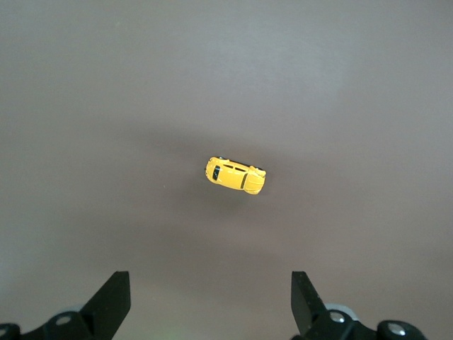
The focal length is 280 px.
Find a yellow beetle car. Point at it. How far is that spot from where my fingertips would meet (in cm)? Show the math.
Where the fingertips would meet: at (211, 276), depth ≈ 16.4 cm
Yellow beetle car: at (230, 173), depth ≈ 46.5 cm
Forward = object depth − fingertip depth = 46.5 − 16.4 = 30.1 cm
Right of the fingertips ≈ 1.3 cm
Down from the fingertips ≈ -6.1 cm
Total distance = √(forward² + right² + down²) = √(30.1² + 1.3² + (-6.1)²) = 30.7 cm
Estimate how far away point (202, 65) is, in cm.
45.6
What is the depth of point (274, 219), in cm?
52.3
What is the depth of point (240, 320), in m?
0.589
